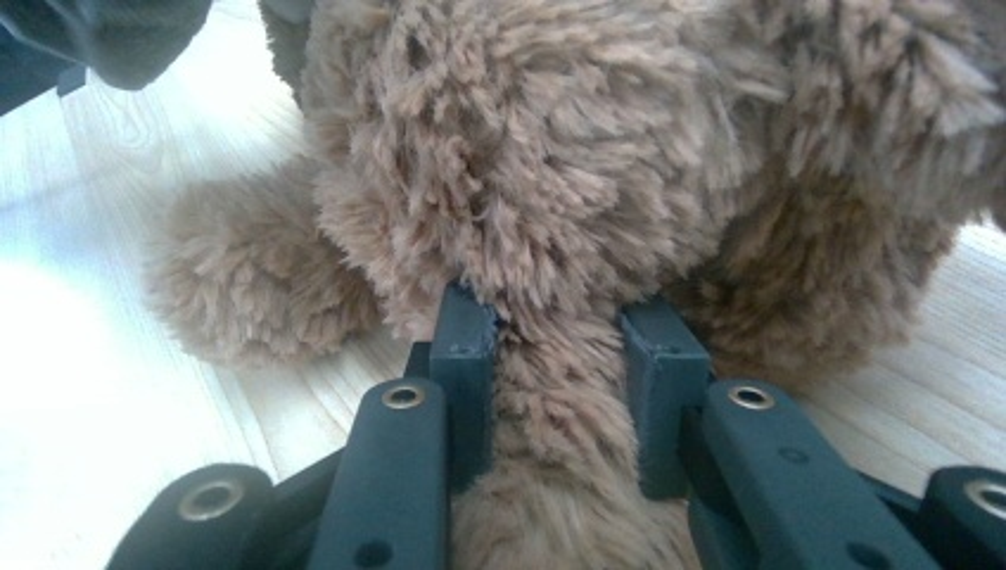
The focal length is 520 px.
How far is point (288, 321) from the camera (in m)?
0.149
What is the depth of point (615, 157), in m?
0.080
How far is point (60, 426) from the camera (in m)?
0.184
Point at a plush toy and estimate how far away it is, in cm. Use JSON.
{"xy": [558, 179], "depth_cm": 8.1}
